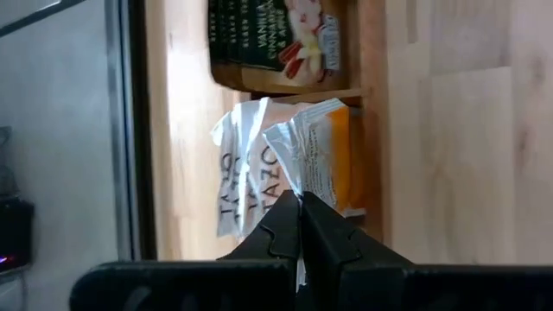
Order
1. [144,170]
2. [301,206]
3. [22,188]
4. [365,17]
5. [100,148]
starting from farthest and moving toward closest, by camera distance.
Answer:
[22,188] → [100,148] → [144,170] → [365,17] → [301,206]

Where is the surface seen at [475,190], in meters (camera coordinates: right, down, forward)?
(0.102, 0.017, 0.144)

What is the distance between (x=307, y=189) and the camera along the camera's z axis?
0.377 feet

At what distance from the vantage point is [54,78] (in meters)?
1.817

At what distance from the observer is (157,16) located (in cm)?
24.3

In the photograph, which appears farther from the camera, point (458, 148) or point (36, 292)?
point (36, 292)

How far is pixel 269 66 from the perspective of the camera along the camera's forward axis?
0.440ft

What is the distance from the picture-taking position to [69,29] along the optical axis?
1725 millimetres

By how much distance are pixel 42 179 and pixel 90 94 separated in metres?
0.768

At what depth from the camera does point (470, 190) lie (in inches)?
5.70

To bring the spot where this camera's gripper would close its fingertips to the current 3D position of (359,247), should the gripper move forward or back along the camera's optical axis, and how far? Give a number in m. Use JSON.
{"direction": "back", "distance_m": 0.046}

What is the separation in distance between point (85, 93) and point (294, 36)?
1957 millimetres

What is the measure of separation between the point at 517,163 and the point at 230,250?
0.623 feet

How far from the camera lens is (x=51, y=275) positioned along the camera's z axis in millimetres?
1904

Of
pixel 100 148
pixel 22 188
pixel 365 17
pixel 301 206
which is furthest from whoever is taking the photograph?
pixel 22 188

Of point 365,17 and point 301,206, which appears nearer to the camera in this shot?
point 301,206

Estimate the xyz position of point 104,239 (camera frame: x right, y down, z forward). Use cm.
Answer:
(-102.5, 48.2, 163.4)

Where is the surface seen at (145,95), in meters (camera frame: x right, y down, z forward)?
(-0.120, -0.056, 0.250)

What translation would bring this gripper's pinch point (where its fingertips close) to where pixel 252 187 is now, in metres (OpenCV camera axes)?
(-0.022, -0.006, 0.013)

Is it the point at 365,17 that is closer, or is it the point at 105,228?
the point at 365,17

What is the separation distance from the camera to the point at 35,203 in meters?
1.949

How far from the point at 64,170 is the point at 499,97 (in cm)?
223.4

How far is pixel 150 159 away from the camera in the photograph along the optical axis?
253 mm

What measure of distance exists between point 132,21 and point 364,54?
0.202 meters

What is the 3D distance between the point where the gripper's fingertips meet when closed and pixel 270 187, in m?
0.019

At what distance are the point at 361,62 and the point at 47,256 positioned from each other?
250.7 centimetres

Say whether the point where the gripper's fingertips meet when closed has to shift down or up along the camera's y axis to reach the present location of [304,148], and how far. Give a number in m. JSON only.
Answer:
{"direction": "up", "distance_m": 0.023}
